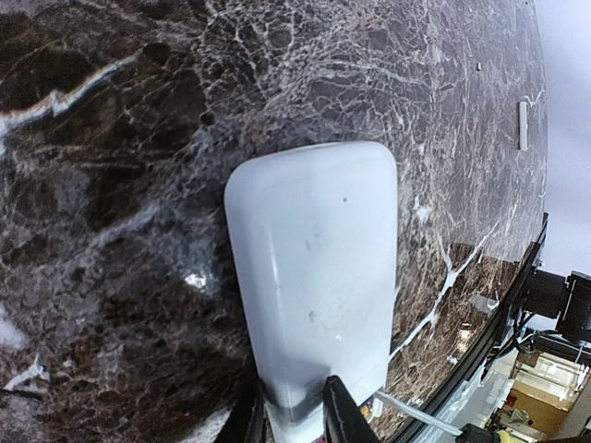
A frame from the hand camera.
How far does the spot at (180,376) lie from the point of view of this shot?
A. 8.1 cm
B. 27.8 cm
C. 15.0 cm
A

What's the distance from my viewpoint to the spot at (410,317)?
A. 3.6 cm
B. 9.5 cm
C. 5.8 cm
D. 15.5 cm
D

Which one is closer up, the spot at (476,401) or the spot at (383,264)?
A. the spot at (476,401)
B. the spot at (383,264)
B

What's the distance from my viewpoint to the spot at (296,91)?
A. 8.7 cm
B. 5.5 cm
A

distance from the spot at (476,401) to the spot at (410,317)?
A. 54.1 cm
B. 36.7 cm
B

